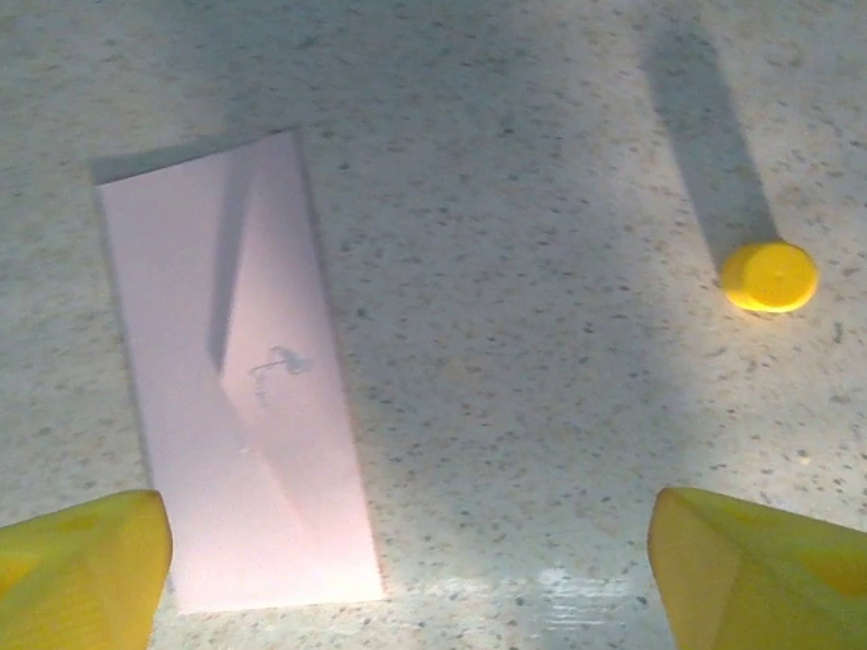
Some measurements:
1. Which item is narrower across in real life, the envelope or the small round yellow cap near [766, 278]?
small round yellow cap
2. Horizontal centring check: should the envelope move left or right, with the camera held still?
right
3. The location of the small round yellow cap near [766, 278]: how do I move the envelope near [217, 270] there, using the camera's left/right, up/down and forward/back? Report lengths in cm.
21.9 to the right; 0.7 down; 7.9 back
